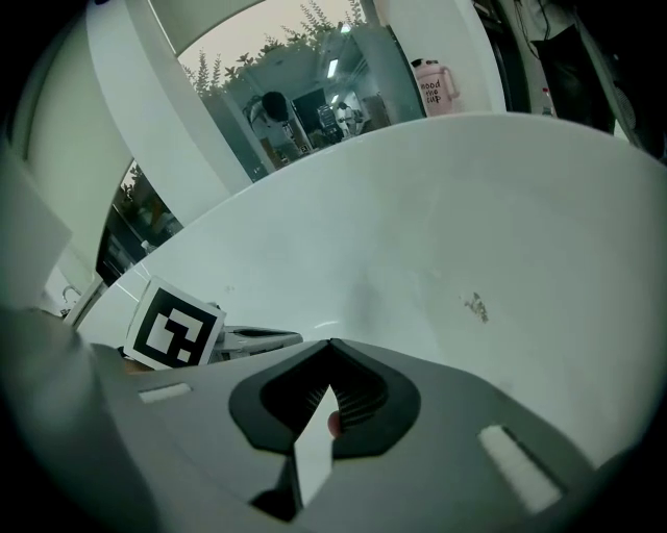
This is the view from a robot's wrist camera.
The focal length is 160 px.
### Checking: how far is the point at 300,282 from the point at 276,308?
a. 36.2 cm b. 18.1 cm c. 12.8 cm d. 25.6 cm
c

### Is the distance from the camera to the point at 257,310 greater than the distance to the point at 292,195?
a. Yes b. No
a

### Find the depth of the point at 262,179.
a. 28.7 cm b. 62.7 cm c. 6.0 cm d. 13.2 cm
a

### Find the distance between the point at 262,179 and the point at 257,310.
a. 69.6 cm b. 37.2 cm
b

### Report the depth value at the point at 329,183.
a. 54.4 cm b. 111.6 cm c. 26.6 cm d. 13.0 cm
c

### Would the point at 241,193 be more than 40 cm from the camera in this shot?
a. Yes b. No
b

